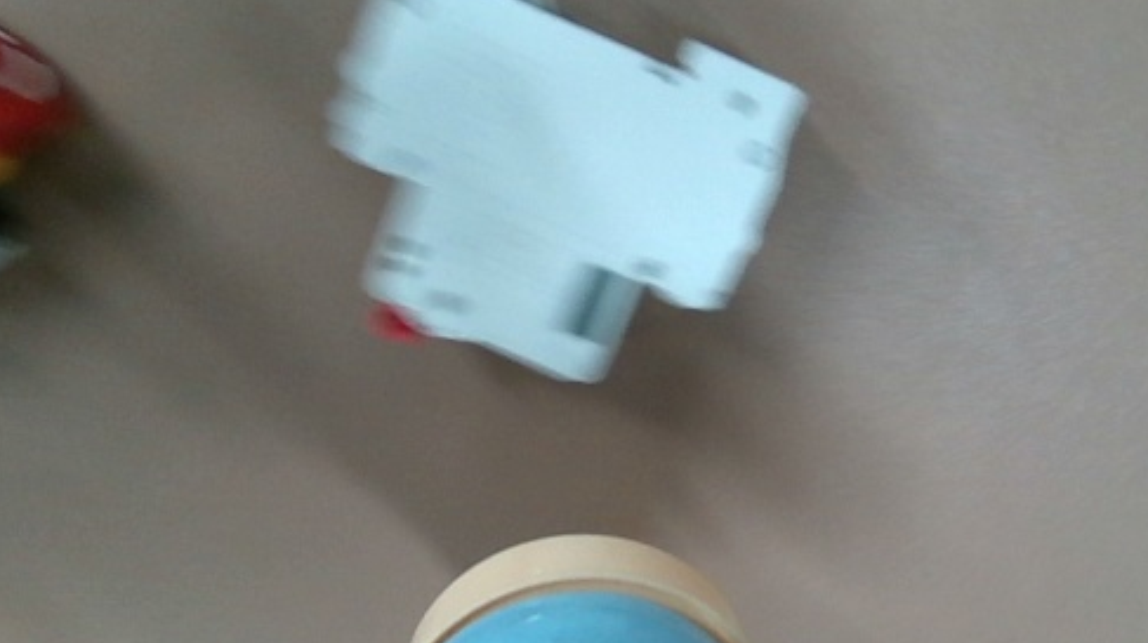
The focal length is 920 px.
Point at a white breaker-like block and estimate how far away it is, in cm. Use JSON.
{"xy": [576, 170], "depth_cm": 16.3}
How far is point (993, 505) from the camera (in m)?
0.205
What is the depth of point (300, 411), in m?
0.218
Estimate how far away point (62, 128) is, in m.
0.207
